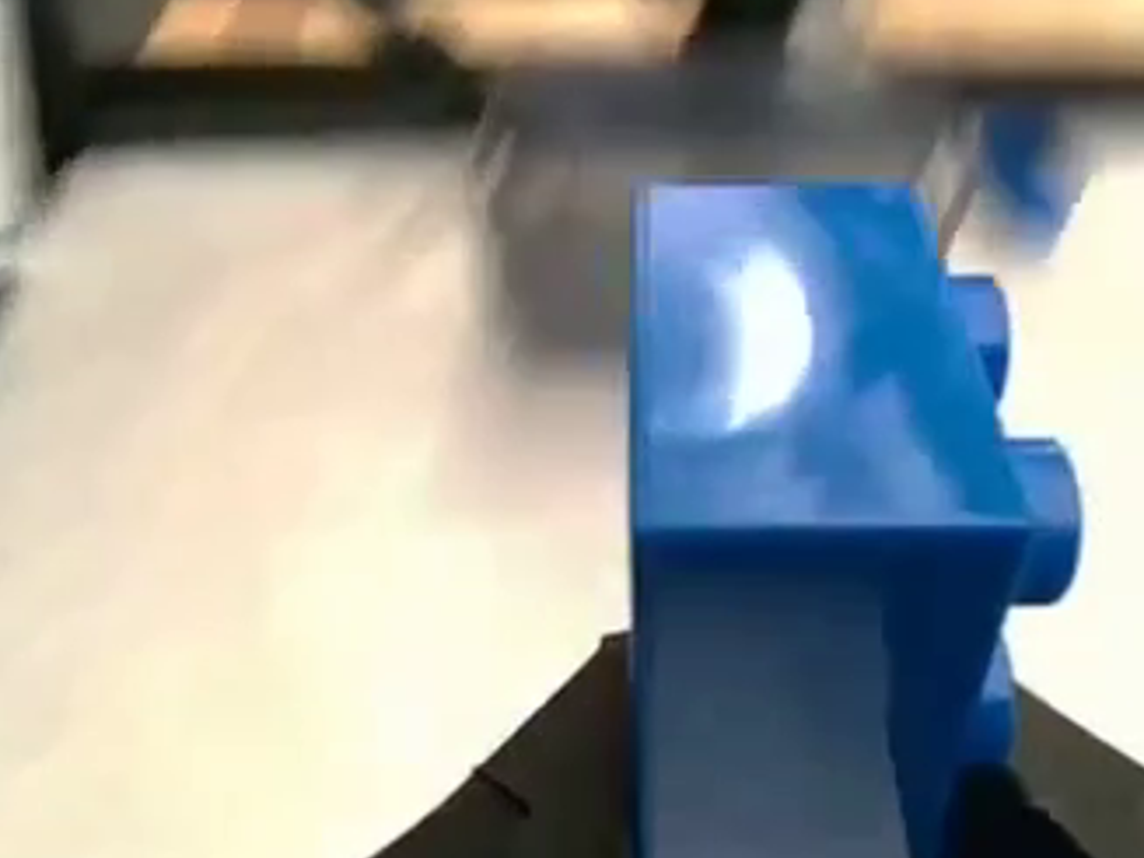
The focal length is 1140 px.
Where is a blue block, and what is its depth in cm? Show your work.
Pixel: (813, 534)
Edge pixels: (634, 609), (1005, 609)
Span in pixels = 1005 - 634 = 371 px
Real span: about 2.2 cm
Depth = focal length * real span / span in pixels = 1140 * 2.2 / 371 = 6.8 cm
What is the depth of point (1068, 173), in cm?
62.6
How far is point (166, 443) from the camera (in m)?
0.467
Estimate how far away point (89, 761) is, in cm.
36.8
